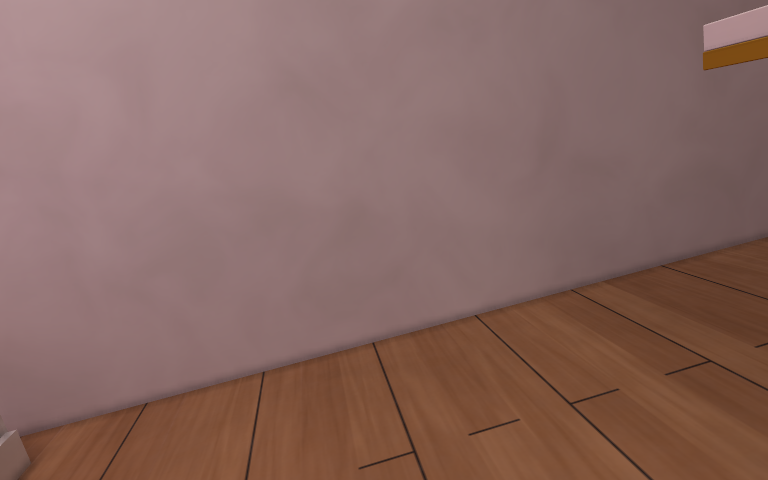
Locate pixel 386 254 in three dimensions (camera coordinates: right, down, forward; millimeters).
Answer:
(9, 54, 1667)

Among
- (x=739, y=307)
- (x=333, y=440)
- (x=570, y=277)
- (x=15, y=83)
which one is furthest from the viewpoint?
(x=570, y=277)

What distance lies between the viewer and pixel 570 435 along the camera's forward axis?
41.21 inches

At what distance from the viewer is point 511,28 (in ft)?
5.220

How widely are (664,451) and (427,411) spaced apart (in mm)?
557

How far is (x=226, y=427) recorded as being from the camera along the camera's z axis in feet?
4.457

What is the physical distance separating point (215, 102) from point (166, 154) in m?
0.234

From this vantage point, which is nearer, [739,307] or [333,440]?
[333,440]

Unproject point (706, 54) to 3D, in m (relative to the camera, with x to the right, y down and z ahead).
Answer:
(0.445, -0.256, 0.618)

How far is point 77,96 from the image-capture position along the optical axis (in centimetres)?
138.8

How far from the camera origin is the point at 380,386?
1.411m

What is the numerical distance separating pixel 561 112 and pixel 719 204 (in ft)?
2.769

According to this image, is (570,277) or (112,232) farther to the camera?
(570,277)

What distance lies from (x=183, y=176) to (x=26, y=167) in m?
0.460

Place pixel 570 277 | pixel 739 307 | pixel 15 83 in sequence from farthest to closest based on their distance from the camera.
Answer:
pixel 570 277, pixel 739 307, pixel 15 83

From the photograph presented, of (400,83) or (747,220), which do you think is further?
(747,220)

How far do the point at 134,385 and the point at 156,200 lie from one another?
0.669 m

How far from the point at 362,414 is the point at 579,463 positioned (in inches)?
22.89

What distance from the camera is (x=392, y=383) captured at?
1415mm

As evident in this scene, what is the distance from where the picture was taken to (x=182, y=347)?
5.234ft

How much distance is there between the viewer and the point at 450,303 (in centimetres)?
175.2

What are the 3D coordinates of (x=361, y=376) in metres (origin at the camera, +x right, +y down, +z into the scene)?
(-0.075, 0.456, 1.494)

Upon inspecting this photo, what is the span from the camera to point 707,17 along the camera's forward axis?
1.719 metres
